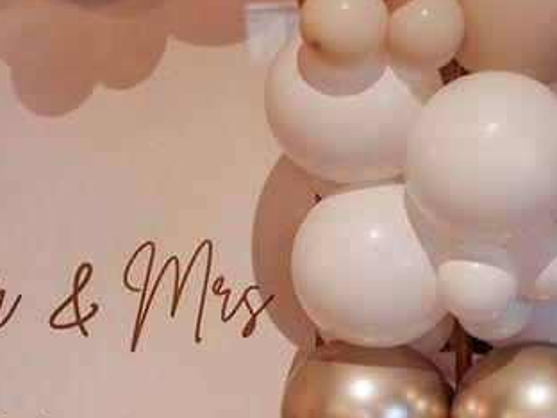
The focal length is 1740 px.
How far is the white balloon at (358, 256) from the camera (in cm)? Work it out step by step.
Edges: (370, 187), (370, 348)
Actual size ≈ 16.1 cm
Size in the image = 348 − 187 = 161 px
Distance from the camera = focal length × actual size / size in the image = 1740 × 16.1 / 161 = 174.0 cm
